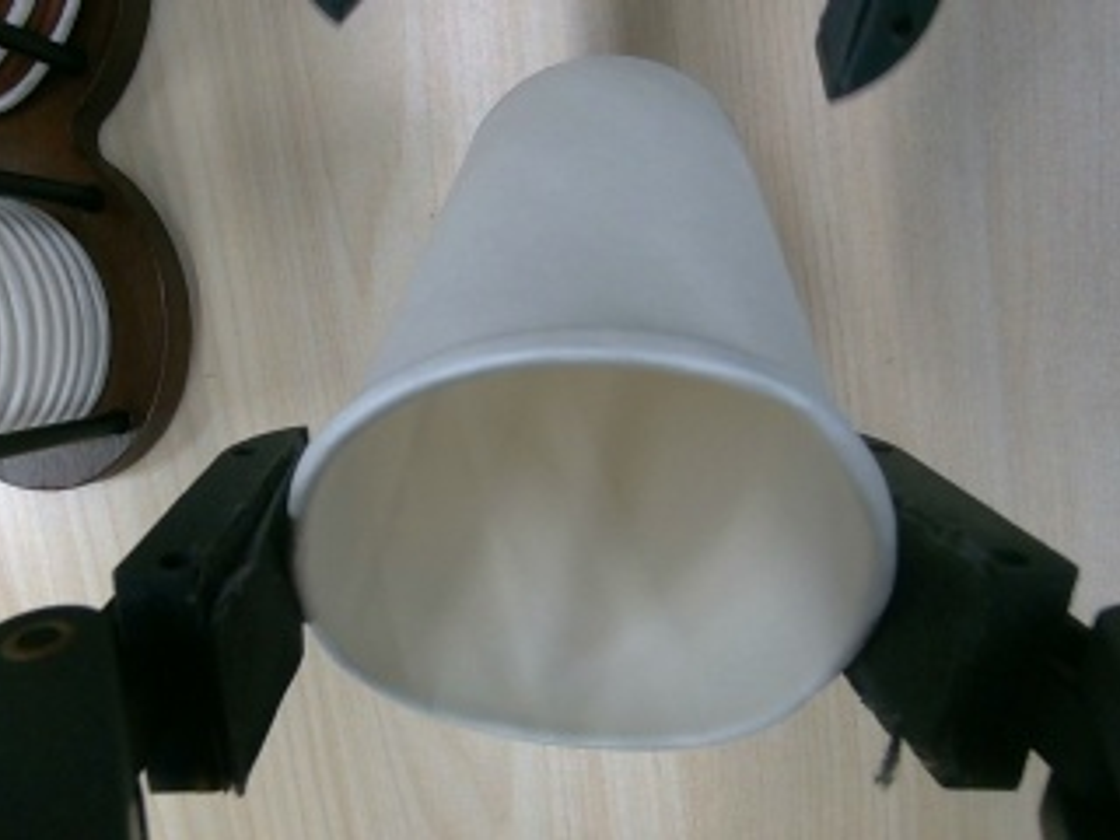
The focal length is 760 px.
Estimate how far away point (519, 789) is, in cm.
21.6
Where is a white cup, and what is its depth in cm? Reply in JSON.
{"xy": [589, 502], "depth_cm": 9.9}
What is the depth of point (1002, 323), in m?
0.166
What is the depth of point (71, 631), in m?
0.065
